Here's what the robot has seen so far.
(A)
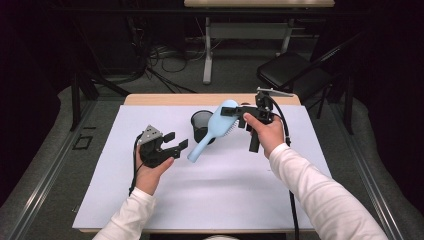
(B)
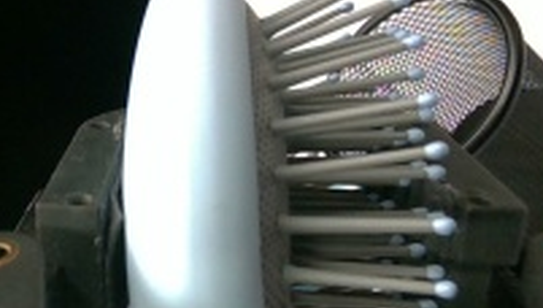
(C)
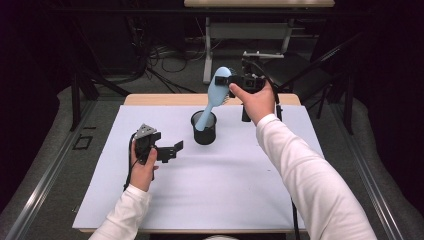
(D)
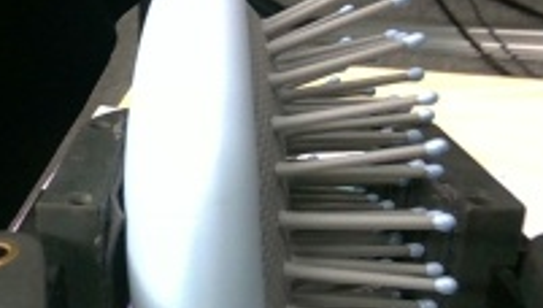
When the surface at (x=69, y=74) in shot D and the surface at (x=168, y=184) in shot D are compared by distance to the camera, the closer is the surface at (x=168, y=184) in shot D.
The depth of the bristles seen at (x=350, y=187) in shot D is 9 cm.
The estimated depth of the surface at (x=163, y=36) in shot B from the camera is 8 cm.
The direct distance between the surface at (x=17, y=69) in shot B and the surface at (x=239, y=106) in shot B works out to 117 cm.
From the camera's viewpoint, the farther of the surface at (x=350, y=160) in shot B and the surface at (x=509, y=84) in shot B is the surface at (x=509, y=84) in shot B.
